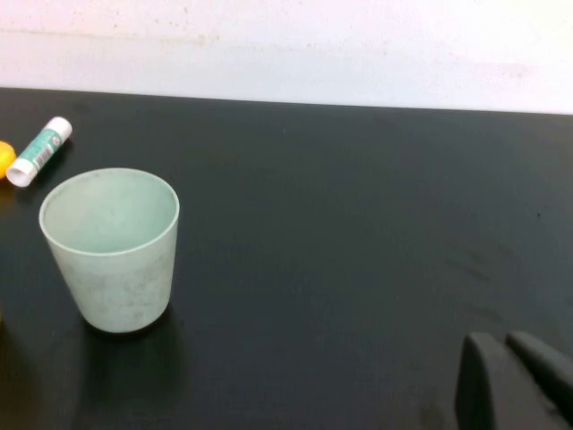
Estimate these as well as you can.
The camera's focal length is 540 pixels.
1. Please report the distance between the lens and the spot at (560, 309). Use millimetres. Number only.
423
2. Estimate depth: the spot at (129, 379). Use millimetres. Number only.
341
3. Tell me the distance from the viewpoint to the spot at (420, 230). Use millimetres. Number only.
477
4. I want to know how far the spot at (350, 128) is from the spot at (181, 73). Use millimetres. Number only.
202
